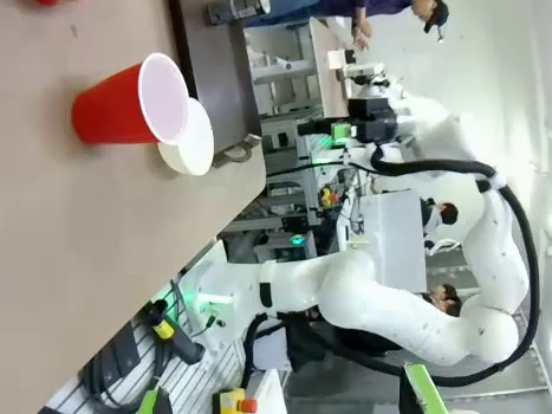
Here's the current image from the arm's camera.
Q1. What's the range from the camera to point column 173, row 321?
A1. Around 770 millimetres.

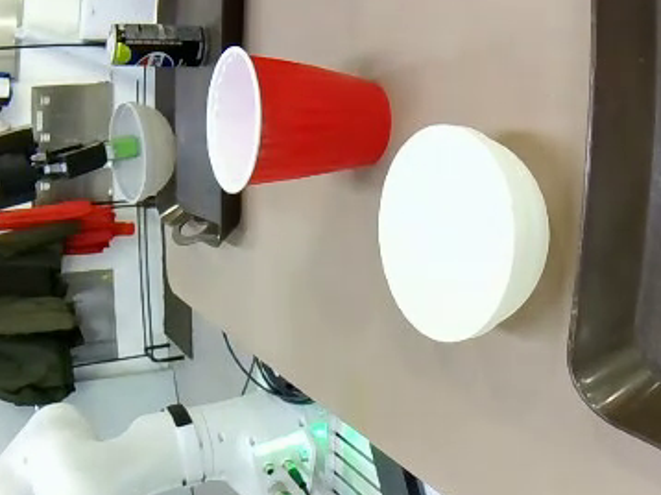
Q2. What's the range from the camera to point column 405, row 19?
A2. Around 441 millimetres.

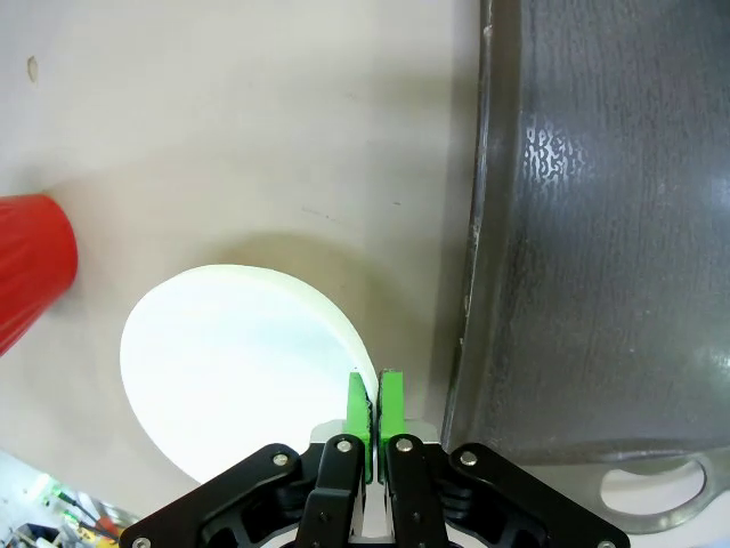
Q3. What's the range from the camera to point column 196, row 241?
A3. Around 179 millimetres.

